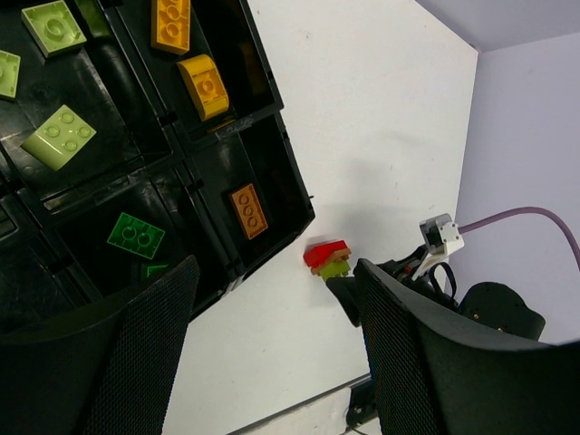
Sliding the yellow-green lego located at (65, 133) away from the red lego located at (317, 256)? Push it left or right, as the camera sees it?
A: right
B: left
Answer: B
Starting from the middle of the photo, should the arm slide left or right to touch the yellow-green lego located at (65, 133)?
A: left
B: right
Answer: A
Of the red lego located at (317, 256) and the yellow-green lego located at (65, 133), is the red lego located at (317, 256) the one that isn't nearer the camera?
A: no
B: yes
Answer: B
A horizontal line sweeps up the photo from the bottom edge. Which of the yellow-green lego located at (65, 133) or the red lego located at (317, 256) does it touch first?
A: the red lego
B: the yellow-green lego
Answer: A
